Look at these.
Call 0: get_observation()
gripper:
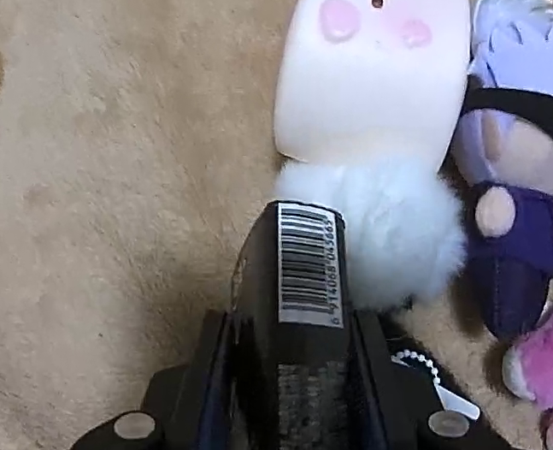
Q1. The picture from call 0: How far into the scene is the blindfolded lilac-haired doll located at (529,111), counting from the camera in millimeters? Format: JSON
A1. {"value_mm": 138}

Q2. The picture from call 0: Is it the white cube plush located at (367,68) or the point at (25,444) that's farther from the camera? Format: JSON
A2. {"value": "point at (25,444)"}

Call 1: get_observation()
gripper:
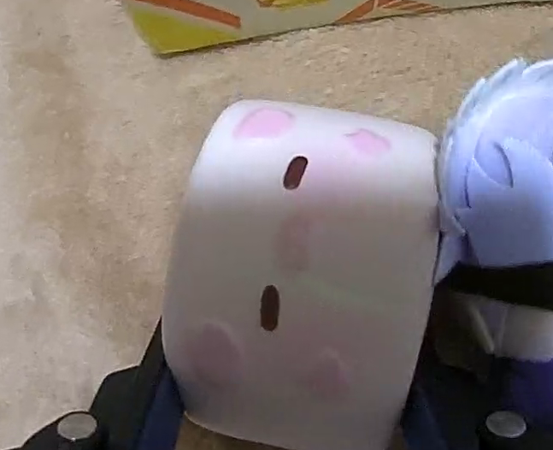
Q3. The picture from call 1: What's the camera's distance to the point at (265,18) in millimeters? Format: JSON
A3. {"value_mm": 148}

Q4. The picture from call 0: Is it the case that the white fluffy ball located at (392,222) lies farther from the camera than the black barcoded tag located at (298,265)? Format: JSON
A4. {"value": true}

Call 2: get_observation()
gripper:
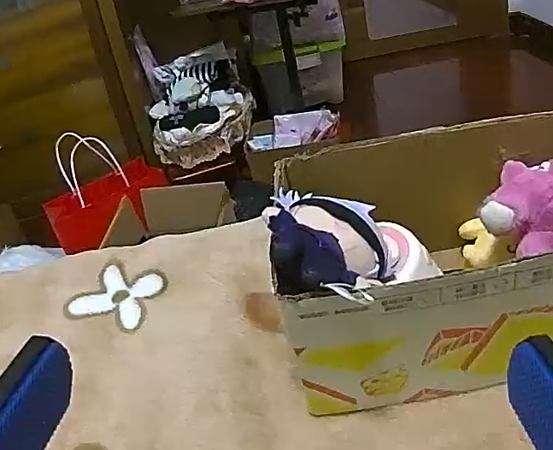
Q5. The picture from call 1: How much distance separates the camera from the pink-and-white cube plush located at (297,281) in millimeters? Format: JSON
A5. {"value_mm": 91}

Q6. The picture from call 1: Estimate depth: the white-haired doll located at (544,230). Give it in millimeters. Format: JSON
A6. {"value_mm": 93}

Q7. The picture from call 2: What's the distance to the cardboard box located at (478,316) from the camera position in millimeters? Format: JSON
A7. {"value_mm": 265}

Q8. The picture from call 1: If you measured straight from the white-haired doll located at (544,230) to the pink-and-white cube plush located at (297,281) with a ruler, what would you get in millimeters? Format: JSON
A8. {"value_mm": 49}

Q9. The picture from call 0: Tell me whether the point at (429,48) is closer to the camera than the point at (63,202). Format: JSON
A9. {"value": true}

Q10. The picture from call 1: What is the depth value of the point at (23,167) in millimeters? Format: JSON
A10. {"value_mm": 159}

